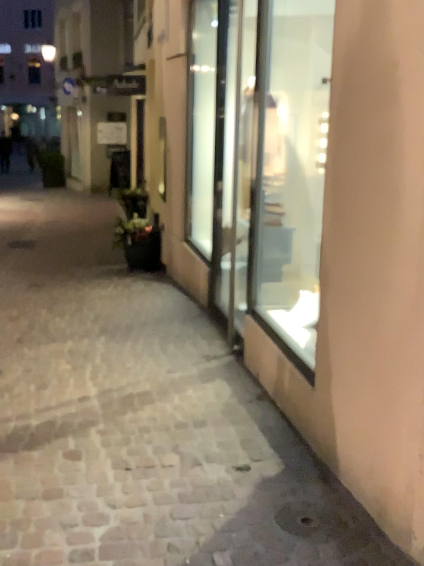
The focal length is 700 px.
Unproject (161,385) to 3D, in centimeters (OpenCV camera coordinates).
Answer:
(-28, 57, 392)

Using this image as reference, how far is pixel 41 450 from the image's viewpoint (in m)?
3.12

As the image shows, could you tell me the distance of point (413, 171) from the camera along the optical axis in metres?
2.24

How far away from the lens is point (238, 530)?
2540 mm

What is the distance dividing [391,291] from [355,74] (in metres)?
0.85

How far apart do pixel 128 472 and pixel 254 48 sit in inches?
98.2

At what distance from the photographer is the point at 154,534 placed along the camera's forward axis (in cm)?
251

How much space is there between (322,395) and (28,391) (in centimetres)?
166

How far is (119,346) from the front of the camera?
4.58 metres

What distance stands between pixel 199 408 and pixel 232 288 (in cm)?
104

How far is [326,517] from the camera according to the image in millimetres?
2640

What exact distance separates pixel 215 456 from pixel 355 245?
111 cm

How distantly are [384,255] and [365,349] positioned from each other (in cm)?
40

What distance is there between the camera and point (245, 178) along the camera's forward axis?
4.21 metres

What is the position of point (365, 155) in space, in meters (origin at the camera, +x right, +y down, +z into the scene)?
(0.57, -0.48, 2.60)

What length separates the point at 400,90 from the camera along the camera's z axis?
7.52 feet

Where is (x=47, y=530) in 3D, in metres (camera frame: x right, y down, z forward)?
(-0.58, 0.87, 2.50)

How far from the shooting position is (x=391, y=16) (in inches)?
91.7
